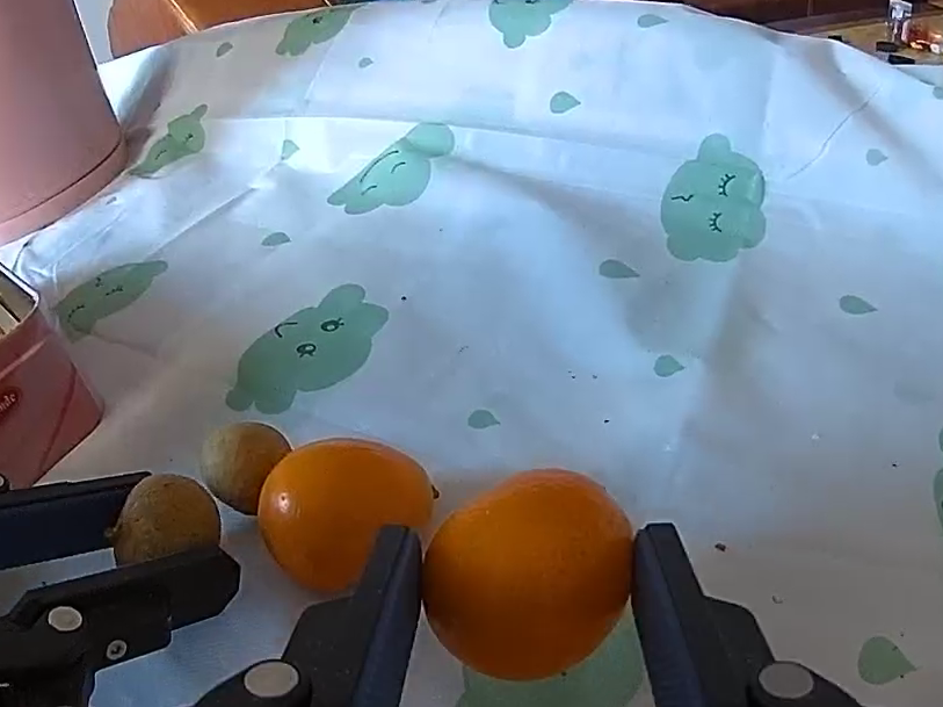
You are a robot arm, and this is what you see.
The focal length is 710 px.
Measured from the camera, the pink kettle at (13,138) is 31 centimetres away.
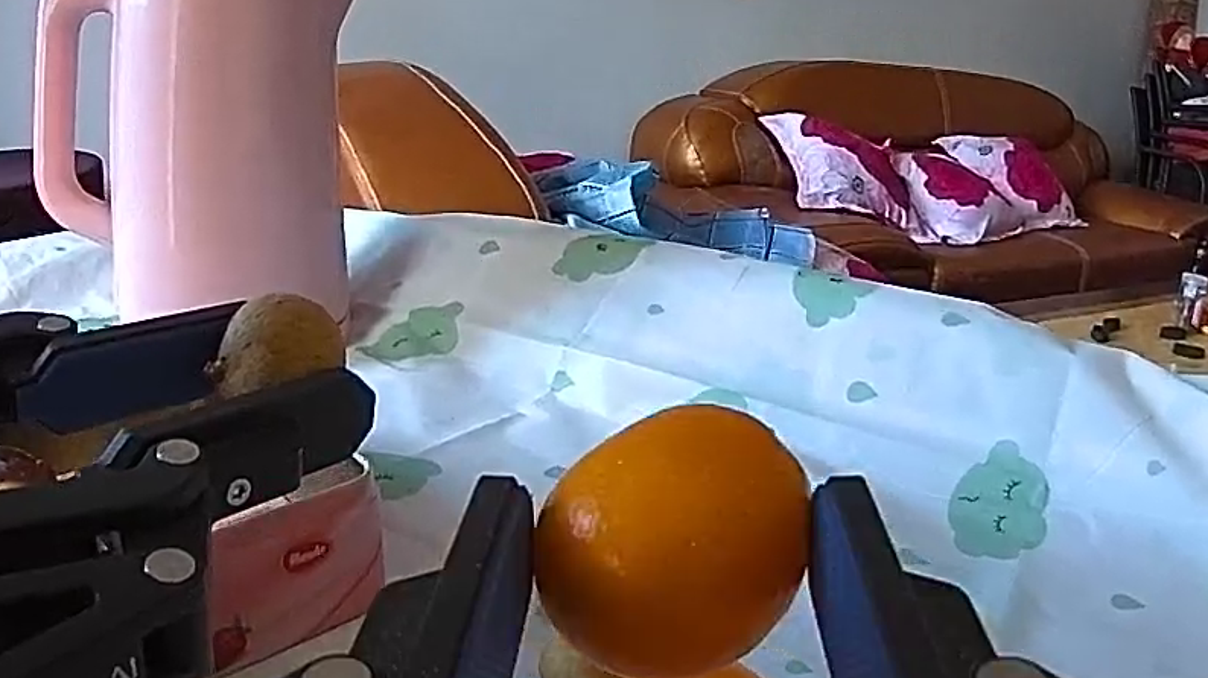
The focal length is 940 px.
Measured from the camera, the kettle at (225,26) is 41 centimetres away.
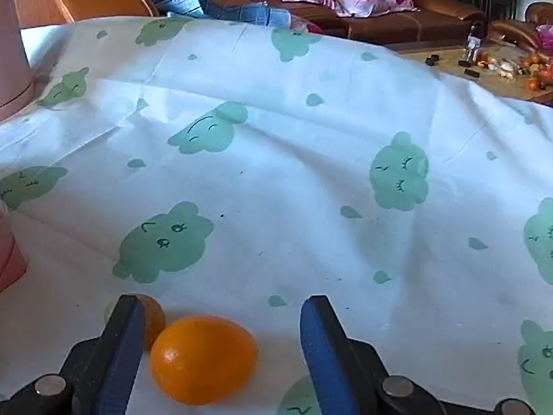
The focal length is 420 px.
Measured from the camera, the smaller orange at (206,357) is 14 centimetres away.
